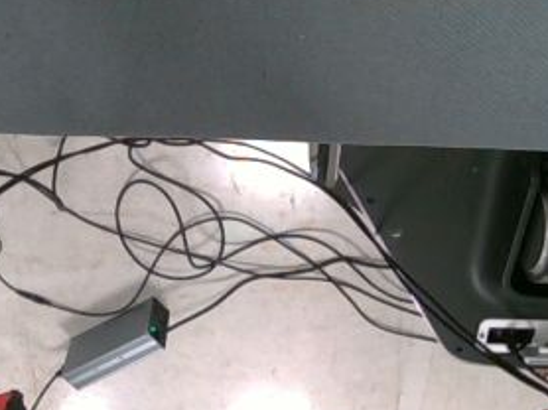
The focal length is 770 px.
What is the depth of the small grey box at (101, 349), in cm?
143.6
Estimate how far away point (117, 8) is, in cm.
18.9
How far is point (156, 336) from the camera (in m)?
1.36
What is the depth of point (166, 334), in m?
1.39
